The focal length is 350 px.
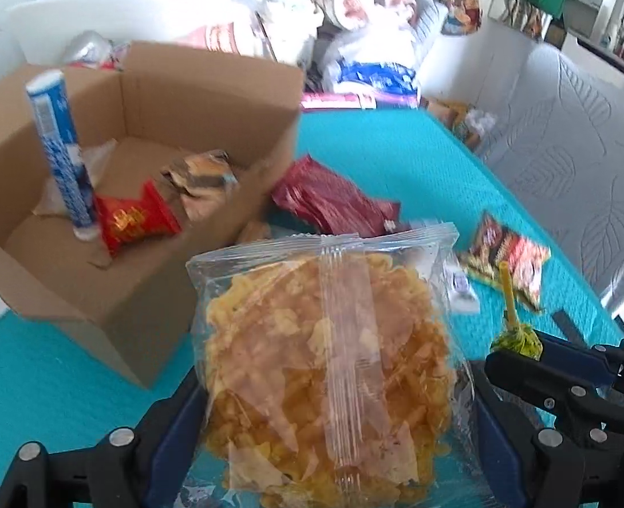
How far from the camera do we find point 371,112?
0.467 meters

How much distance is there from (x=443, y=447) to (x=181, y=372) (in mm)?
176

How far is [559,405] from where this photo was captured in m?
0.102

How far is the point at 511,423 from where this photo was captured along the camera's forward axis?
0.072 meters

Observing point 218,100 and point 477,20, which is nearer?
point 218,100

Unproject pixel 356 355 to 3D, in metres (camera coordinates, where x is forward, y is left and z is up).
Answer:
(0.092, -0.012, -0.028)

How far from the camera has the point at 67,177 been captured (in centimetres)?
21.6

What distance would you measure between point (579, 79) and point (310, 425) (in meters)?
0.686

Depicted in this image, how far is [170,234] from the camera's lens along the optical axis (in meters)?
0.279

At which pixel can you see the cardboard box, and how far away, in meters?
(90,290), 0.234 meters

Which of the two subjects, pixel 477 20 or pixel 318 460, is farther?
pixel 477 20

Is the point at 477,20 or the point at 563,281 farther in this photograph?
the point at 477,20

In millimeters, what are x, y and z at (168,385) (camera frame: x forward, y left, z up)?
(202, 94, -83)

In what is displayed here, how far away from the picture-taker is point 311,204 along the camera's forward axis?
11.04 inches

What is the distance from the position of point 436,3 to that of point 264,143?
0.462 metres

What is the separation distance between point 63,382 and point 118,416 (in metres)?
0.052

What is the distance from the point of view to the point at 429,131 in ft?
1.488

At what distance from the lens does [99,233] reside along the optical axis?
270 mm
